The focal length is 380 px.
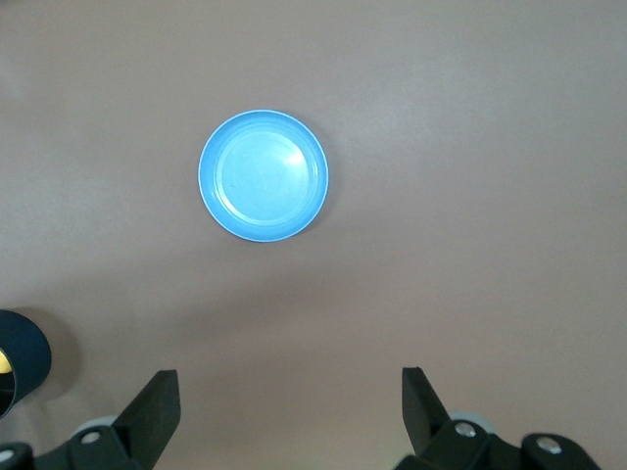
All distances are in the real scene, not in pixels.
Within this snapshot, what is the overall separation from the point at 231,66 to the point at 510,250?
1.690ft

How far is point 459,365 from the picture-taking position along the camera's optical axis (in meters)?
0.631

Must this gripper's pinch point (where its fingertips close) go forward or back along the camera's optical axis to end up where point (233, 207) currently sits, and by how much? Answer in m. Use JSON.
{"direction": "forward", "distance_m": 0.428}

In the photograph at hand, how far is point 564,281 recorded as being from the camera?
1.975 feet

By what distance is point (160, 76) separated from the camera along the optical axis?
1.862 ft

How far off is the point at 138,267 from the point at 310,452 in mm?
437

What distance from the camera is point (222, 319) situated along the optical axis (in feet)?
2.066

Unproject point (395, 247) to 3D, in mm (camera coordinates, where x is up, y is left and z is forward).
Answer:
(-17, -126, 601)

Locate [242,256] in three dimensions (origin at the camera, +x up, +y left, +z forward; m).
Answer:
(-0.031, 0.118, 0.611)

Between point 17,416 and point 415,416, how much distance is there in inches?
32.66

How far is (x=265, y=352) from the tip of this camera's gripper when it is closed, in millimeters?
498

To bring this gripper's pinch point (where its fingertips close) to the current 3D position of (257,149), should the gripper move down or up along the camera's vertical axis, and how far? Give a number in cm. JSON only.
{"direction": "up", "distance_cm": 19.2}

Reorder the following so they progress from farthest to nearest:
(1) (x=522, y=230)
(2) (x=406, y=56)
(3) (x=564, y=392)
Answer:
(3) (x=564, y=392) → (1) (x=522, y=230) → (2) (x=406, y=56)

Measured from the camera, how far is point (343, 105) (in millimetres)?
567

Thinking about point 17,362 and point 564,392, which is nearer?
point 17,362

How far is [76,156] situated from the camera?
1.940ft

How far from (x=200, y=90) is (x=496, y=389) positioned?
68.1 cm

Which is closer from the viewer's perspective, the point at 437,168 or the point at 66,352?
the point at 437,168

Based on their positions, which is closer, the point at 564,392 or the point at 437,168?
the point at 437,168

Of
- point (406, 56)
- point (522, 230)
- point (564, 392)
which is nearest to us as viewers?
point (406, 56)

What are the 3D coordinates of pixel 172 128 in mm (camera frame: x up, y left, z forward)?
(166, 219, 580)

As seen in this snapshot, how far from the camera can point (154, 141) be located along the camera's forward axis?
0.584 metres

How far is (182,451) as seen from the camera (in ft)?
2.210

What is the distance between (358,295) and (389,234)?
111 millimetres

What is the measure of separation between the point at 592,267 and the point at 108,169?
0.782 m

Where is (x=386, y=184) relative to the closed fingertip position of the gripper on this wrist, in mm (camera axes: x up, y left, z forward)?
(140, -120, 421)

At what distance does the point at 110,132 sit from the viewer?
58.4 centimetres
